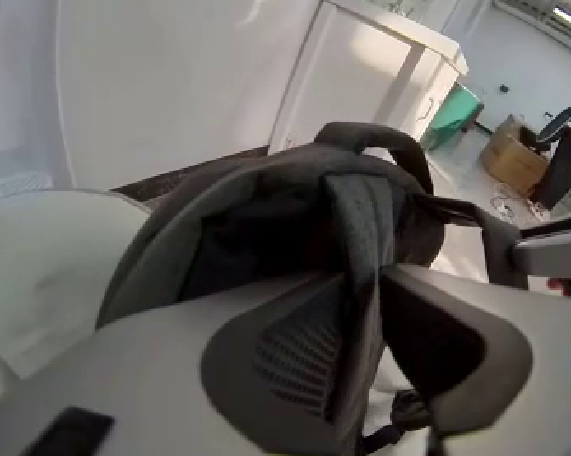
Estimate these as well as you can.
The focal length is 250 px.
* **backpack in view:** Yes
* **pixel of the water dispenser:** Not found
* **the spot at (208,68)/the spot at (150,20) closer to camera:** The spot at (150,20)
